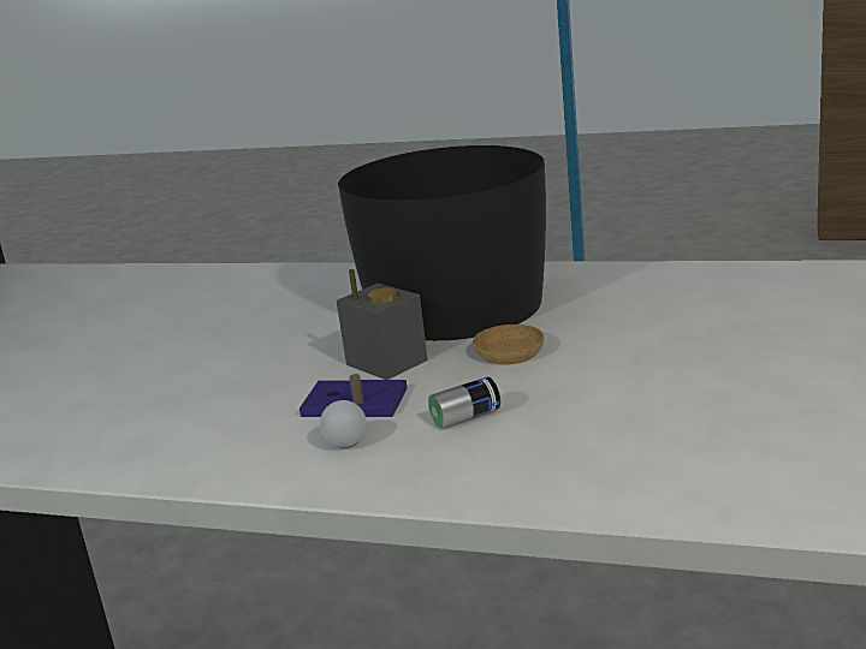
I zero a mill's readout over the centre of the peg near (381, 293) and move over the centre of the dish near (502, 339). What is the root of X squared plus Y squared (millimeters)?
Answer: 128 mm.
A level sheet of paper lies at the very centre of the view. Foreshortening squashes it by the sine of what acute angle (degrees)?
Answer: 22 deg.
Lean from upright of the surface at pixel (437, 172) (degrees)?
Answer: 3 deg.
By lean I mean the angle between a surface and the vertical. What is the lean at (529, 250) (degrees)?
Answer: 6 deg.
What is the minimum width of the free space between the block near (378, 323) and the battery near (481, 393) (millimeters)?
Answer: 111 mm.
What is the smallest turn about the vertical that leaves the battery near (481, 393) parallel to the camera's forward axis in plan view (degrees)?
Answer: 66 deg.
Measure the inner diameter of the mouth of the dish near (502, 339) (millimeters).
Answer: 73 mm.
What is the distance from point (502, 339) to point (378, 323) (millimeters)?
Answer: 156 mm.
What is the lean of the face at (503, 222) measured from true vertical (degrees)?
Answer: 3 deg.
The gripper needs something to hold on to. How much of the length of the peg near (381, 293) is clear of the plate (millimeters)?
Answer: 6 mm.
